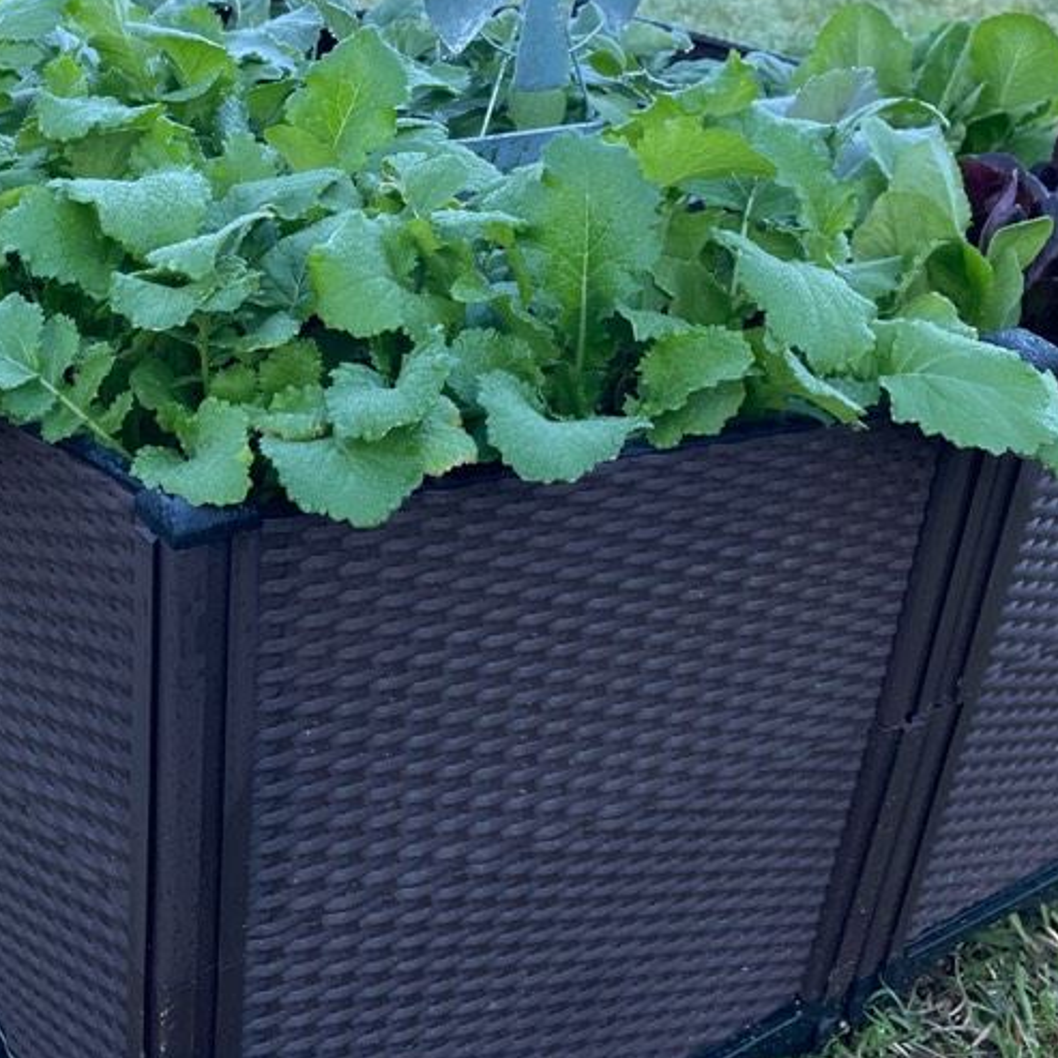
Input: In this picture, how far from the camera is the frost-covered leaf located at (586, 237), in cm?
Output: 189.8 cm
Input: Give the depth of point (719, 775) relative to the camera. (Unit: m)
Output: 2.079 m
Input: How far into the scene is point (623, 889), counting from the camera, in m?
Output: 2.075 m
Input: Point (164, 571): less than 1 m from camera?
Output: no
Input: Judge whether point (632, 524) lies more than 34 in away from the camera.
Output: yes
